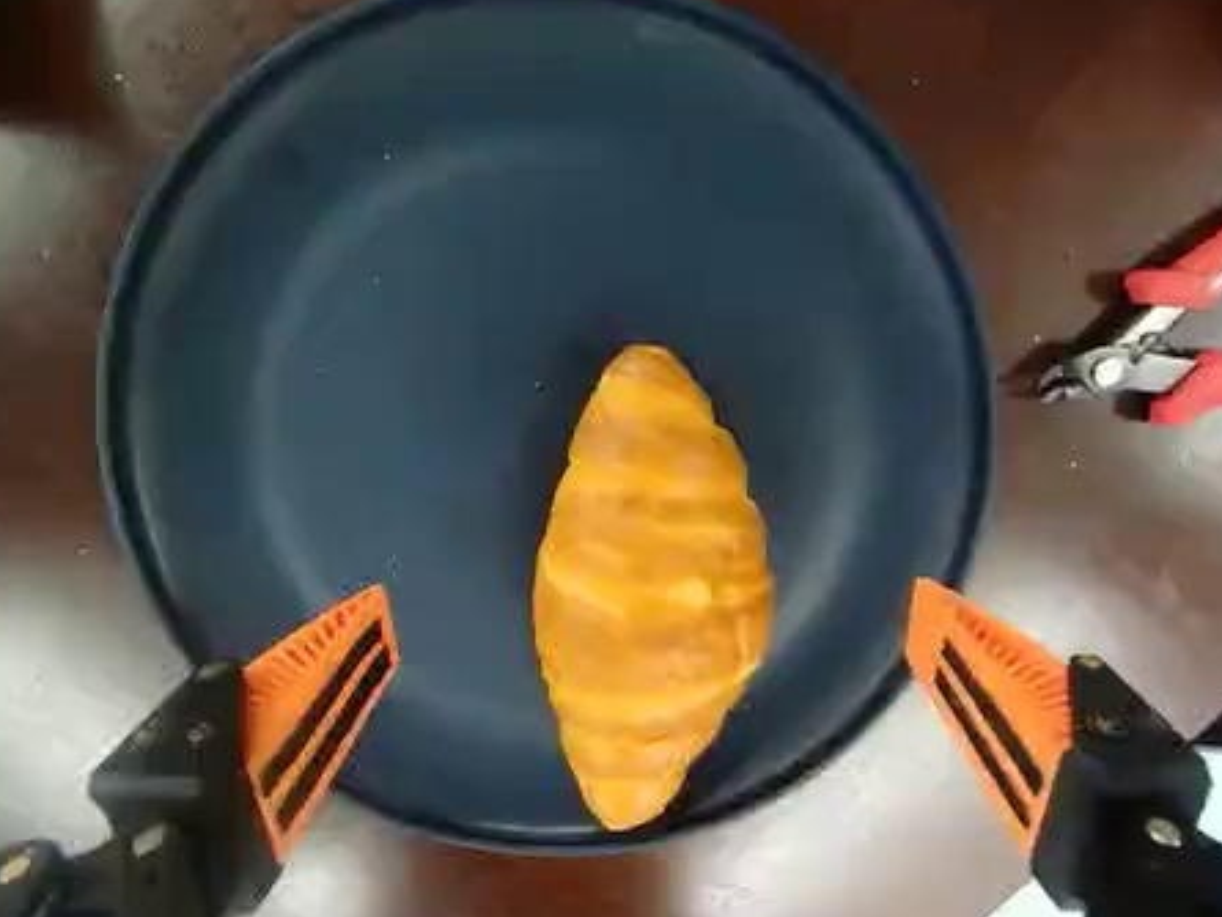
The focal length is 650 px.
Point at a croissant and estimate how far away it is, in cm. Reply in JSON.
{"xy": [652, 583], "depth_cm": 16.6}
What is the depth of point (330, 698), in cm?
14.7
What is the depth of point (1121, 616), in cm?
22.2
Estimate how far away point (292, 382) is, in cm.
20.1
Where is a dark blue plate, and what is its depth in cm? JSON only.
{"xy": [352, 311], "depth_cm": 19.8}
